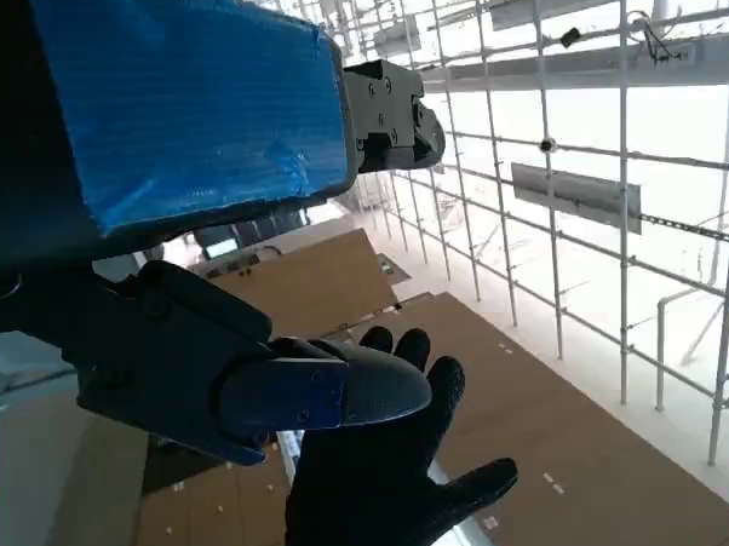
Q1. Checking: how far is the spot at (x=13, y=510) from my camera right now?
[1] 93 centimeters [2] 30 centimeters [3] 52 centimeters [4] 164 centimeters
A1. 4

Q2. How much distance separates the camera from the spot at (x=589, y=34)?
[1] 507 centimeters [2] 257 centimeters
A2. 2

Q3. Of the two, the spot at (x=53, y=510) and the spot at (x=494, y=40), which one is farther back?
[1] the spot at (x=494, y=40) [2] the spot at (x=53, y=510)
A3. 1

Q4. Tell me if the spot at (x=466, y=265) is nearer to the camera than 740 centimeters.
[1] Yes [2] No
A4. 1

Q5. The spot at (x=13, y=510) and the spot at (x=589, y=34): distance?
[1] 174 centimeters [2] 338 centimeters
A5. 2

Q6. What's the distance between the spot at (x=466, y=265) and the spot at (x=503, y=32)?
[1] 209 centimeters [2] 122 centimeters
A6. 1

